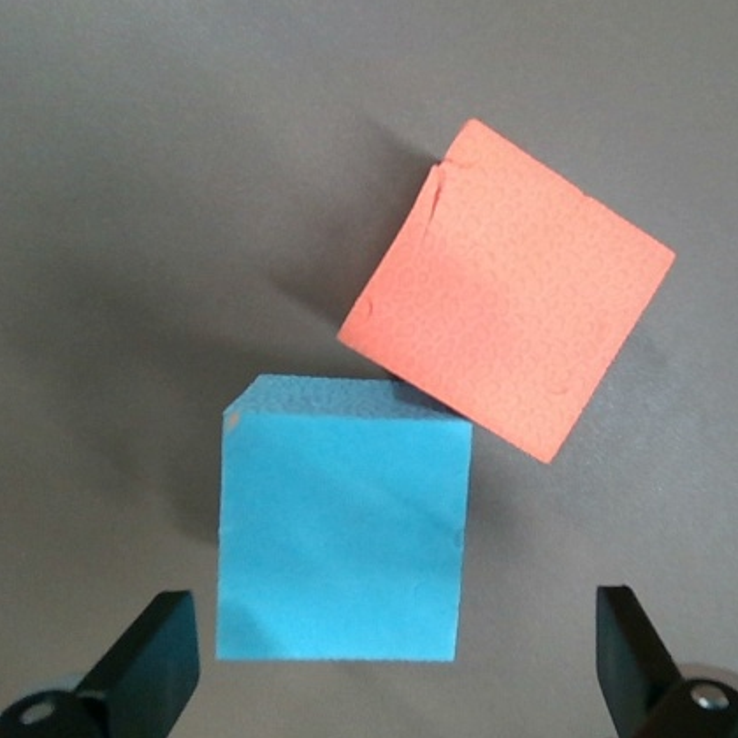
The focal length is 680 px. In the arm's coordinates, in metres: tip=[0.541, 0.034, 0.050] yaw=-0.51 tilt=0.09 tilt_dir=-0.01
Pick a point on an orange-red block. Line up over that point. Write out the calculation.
Orange-red block: at (508, 287)
Where the gripper would land: (398, 599)
Gap right in the picture ≈ 0.027 m
Gap up in the picture ≈ 0.075 m
Picture right, in the arm's axes = (cos(yaw), sin(yaw)) = (cos(-0.51), sin(-0.51)) = (0.873, -0.488)
Picture up, in the arm's axes = (-sin(yaw), cos(yaw)) = (0.488, 0.873)
Move = gap right · picture right + gap up · picture up = 0.027 · (0.873, -0.488) + 0.075 · (0.488, 0.873) = (0.060, 0.052) m
New position = tip + move = (0.541, 0.034) + (0.060, 0.052) = (0.601, 0.086) m
Length of the move = √(0.060² + 0.052²) = 0.079 m
Lined up to begin with (within 0.02 m)? 0.079 ≥ 0.02, so no
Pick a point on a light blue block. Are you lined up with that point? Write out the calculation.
Light blue block: at (343, 519)
Where the gripper would land: (398, 599)
Gap right in the picture ≈ -0.013 m
Gap up in the picture ≈ 0.020 m
Picture right, in the arm's axes = (cos(yaw), sin(yaw)) = (cos(-0.51), sin(-0.51)) = (0.873, -0.488)
Picture up, in the arm's axes = (-sin(yaw), cos(yaw)) = (0.488, 0.873)
Move = gap right · picture right + gap up · picture up = -0.013 · (0.873, -0.488) + 0.020 · (0.488, 0.873) = (-0.002, 0.024) m
New position = tip + move = (0.541, 0.034) + (-0.002, 0.024) = (0.539, 0.058) m
Length of the move = √((-0.002)² + 0.024²) = 0.024 m
Lined up (within 0.02 m)? 0.024 ≥ 0.02, so no
